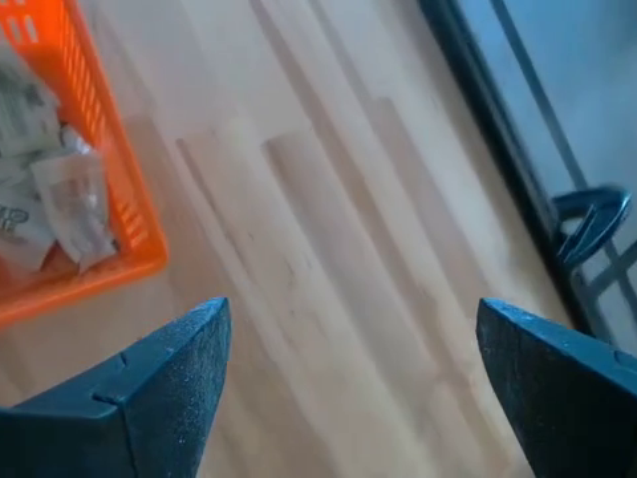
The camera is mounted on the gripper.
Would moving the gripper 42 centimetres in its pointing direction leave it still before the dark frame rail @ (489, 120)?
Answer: no
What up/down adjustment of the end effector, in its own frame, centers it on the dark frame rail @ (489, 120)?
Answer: 2.4 centimetres up
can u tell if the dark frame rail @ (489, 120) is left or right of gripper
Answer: right
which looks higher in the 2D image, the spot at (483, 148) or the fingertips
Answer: the spot at (483, 148)
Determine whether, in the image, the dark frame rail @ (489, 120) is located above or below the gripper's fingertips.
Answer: above
